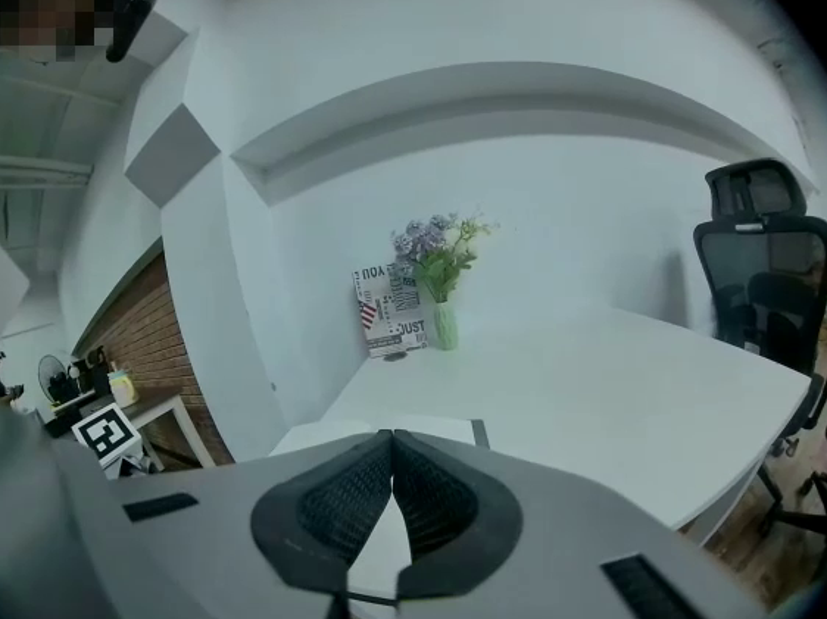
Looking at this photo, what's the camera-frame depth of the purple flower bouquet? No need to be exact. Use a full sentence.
The purple flower bouquet has a depth from the camera of 18 in.

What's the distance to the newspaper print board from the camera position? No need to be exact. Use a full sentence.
Judging by eye, the newspaper print board is 25 in from the camera.

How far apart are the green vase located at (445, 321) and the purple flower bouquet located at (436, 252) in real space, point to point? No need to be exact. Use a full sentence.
distance from the green vase located at (445, 321) to the purple flower bouquet located at (436, 252) is roughly 7 in

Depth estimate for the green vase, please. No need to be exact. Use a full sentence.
Along the camera's viewing axis, the green vase is 22 in out.

